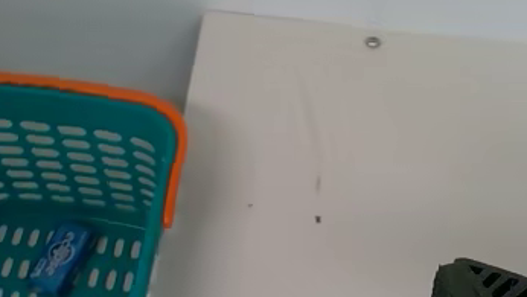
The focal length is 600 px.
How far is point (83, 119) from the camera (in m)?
0.522
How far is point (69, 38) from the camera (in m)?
0.656
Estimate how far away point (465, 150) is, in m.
0.539
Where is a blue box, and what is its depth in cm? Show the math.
Location: (66, 261)
Opposite edges: (43, 293), (79, 226)
Size in the image = √((79 - 43)² + (293 - 226)²) = 76 px
True size ≈ 7.8 cm
Depth = focal length × true size / size in the image = 600 × 7.8 / 76 = 61.6 cm
